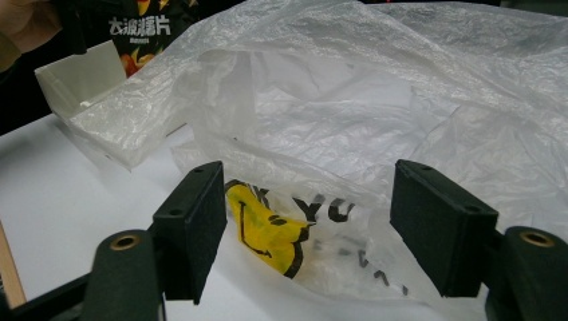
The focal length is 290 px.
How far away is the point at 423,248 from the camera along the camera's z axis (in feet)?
0.26

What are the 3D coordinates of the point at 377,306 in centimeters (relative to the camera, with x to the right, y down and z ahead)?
(5.8, 9.2, 18.1)

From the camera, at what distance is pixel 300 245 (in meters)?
0.20

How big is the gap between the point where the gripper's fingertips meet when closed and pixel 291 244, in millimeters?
97

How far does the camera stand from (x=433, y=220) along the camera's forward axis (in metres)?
0.08

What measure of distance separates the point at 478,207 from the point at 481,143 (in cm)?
13.4

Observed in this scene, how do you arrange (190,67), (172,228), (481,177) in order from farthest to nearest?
(190,67), (481,177), (172,228)

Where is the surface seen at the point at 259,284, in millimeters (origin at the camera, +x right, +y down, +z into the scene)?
(-17, 89, 207)

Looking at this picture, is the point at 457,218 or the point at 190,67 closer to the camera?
the point at 457,218

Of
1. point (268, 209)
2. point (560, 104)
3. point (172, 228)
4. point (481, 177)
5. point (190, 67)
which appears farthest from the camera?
point (190, 67)

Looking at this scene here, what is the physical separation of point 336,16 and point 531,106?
120mm

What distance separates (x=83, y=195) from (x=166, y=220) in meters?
0.33

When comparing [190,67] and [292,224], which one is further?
[190,67]

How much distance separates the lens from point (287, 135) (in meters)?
0.34

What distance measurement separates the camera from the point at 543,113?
0.14m

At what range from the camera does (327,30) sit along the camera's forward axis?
193 millimetres

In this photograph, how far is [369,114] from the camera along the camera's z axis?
34.4 centimetres

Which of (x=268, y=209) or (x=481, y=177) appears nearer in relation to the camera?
(x=481, y=177)

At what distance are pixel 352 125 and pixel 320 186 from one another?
0.20m

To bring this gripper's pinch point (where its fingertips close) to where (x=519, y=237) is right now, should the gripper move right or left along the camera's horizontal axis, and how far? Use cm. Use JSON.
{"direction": "right", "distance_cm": 4.1}

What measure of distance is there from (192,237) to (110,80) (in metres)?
0.59

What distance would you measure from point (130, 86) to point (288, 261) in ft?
0.62

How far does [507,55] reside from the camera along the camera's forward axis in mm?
158

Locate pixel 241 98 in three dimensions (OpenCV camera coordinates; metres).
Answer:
(-0.042, -0.062, 0.292)

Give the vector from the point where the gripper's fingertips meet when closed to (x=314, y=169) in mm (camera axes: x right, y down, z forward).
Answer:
(8, -2, 46)

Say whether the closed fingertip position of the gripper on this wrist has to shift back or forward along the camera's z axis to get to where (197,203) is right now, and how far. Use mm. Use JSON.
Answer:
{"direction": "back", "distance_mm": 40}

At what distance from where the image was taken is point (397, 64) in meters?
0.17
